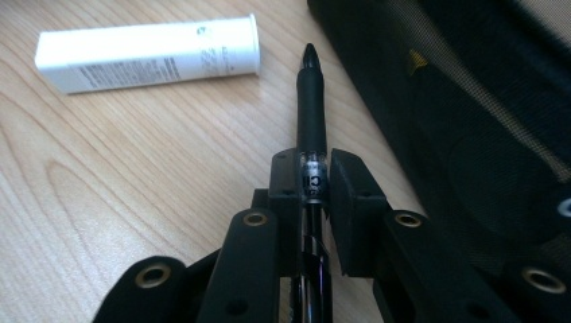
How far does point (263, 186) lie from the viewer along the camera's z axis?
4.79 inches

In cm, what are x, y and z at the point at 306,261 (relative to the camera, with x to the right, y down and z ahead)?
(0.6, 2.9, 8.5)

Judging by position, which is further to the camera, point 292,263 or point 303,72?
point 303,72

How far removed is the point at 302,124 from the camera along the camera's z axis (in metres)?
0.108

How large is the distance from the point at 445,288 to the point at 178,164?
0.340 ft

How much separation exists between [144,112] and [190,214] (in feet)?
0.173

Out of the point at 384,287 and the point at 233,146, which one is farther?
the point at 233,146

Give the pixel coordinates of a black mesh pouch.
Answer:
(472, 135)

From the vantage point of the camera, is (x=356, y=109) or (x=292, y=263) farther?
(x=356, y=109)

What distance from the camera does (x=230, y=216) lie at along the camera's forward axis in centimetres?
11.5

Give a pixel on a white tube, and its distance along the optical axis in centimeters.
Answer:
(147, 53), 12.0 centimeters

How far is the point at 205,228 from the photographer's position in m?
0.112

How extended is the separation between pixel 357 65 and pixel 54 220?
142 mm

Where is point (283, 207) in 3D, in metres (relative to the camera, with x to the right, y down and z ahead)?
(0.000, 0.012, 0.077)

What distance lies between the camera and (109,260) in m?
0.104

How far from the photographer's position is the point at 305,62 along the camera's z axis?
0.451 ft

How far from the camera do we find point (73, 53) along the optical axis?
116 mm

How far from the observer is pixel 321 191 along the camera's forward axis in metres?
0.096

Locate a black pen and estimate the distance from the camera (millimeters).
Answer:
(310, 101), 113 millimeters

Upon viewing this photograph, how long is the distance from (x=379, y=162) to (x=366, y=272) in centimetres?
6.4
